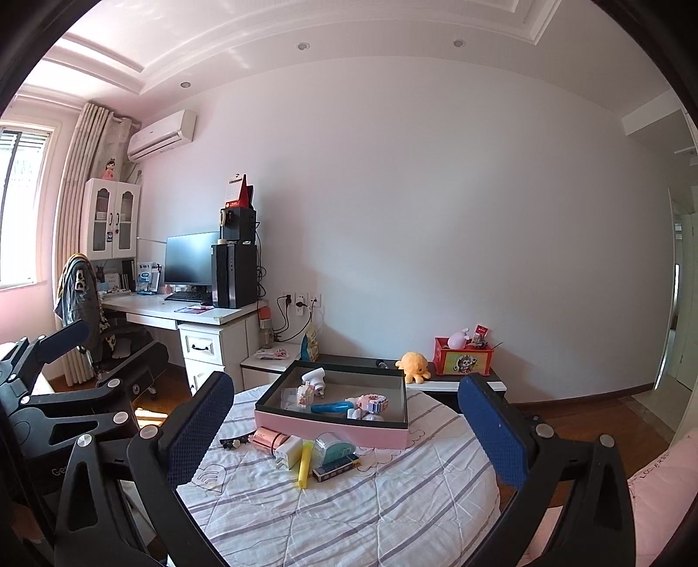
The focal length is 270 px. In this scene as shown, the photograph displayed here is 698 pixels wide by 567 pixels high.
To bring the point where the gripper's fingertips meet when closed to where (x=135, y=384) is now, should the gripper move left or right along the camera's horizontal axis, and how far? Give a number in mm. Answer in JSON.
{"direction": "left", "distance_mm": 101}

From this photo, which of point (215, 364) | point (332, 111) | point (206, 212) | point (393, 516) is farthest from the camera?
point (206, 212)

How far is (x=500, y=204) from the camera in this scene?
56.50 inches

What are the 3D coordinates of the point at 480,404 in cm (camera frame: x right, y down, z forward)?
(5.1, 3.9, 8.5)

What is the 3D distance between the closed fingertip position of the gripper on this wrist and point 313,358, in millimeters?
1522

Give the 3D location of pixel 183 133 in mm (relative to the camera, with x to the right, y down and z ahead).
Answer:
(-1321, -1362, 1614)

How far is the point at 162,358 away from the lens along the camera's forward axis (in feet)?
0.412

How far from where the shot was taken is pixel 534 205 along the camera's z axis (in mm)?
1385

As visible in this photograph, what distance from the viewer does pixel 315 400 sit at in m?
0.581

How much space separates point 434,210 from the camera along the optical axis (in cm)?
151.7

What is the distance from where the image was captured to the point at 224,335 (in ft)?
4.189

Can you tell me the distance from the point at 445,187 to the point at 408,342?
3.299ft

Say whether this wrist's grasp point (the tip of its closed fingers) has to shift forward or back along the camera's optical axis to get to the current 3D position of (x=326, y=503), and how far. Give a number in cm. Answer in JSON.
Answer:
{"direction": "forward", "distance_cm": 16.3}

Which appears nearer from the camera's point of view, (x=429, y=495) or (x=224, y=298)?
(x=429, y=495)

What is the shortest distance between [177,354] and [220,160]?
65.97 inches

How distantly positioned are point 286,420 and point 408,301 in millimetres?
1283

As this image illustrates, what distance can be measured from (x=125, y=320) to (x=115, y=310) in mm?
112

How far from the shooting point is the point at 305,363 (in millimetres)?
674

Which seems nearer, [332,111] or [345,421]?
[345,421]

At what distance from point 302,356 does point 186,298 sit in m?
0.925

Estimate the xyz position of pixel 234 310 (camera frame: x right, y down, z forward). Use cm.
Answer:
(-61.2, 6.4, 141.8)

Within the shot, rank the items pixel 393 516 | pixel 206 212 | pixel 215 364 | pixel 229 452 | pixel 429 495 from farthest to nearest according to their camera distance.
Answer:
pixel 206 212 > pixel 215 364 > pixel 229 452 > pixel 429 495 > pixel 393 516

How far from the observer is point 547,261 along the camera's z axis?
55.60 inches

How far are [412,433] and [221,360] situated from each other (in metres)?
1.106

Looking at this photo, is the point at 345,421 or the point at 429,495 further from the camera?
the point at 345,421

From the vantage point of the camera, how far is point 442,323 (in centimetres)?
158.9

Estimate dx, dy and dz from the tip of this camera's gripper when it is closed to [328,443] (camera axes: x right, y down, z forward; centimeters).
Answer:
(-2.4, 18.4, 24.0)
